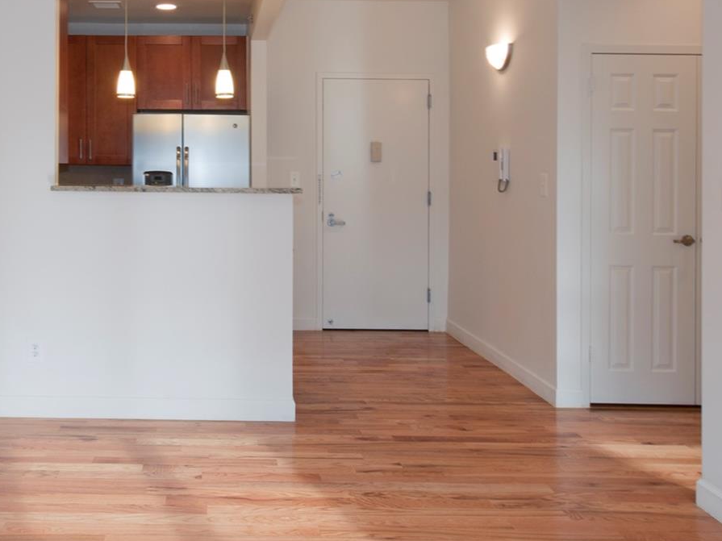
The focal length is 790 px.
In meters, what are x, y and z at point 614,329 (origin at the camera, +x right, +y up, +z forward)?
(1.28, -0.28, 4.61)

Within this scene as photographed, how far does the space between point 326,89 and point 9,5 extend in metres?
2.92

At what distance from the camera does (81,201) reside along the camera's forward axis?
3.69 metres

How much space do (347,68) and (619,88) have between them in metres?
2.21

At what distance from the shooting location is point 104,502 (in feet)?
9.29

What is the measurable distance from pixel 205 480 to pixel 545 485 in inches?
52.0

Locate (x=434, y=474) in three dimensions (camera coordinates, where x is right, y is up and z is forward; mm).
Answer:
(260, -804, 3400)

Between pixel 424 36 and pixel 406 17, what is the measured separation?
204 mm

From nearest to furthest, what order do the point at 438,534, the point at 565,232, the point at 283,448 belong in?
1. the point at 438,534
2. the point at 283,448
3. the point at 565,232

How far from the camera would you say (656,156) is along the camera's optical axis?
4563mm

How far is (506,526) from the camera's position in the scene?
9.70 feet

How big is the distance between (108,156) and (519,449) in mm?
3774

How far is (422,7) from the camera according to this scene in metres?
6.17

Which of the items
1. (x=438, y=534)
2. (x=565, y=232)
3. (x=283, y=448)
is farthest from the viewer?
(x=565, y=232)

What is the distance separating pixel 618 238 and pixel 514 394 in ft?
3.33

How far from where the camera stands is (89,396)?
3819mm

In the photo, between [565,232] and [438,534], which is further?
[565,232]

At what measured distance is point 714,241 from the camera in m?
3.17

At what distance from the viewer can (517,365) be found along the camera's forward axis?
199 inches

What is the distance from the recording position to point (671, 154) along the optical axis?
459 cm

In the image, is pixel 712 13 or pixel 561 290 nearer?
pixel 712 13

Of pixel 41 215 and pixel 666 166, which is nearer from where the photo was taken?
pixel 41 215

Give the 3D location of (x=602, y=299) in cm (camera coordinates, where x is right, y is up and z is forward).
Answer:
(122, -13, 456)
